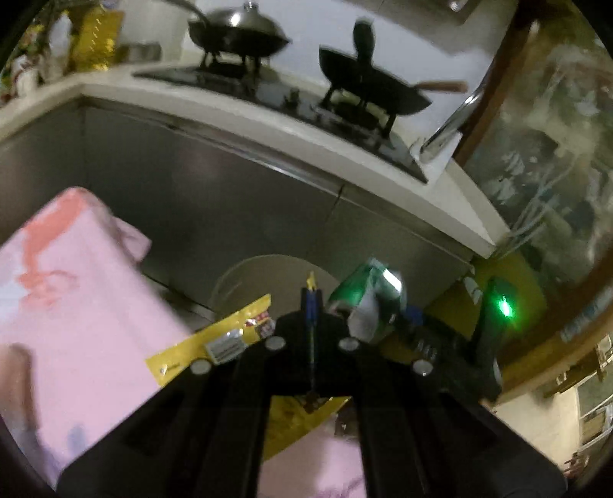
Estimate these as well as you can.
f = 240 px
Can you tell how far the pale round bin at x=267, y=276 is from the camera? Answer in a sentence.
The camera is 385 millimeters from the pale round bin at x=267, y=276.
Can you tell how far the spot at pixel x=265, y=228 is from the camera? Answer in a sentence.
The camera is 501 millimeters from the spot at pixel x=265, y=228.
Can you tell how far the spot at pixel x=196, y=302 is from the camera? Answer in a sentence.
The camera is 787 millimeters from the spot at pixel x=196, y=302.
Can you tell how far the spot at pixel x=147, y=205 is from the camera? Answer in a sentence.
The camera is 513 millimeters from the spot at pixel x=147, y=205.
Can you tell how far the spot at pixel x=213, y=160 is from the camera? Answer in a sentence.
The camera is 417 millimeters from the spot at pixel x=213, y=160.
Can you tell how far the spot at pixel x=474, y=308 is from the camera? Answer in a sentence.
The camera is 451 millimeters from the spot at pixel x=474, y=308.
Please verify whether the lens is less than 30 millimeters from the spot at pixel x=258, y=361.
No.
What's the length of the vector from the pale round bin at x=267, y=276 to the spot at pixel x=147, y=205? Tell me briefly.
Around 415 millimeters, point to point.
